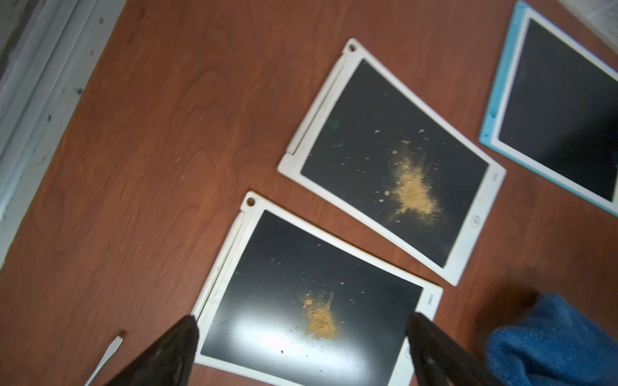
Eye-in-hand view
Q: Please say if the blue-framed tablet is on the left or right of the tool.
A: Right
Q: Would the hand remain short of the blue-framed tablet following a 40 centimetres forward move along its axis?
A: No
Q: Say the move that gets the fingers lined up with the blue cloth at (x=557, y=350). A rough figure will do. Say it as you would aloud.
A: Right: twenty-seven centimetres, down: fifteen centimetres
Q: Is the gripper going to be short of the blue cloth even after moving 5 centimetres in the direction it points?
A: Yes
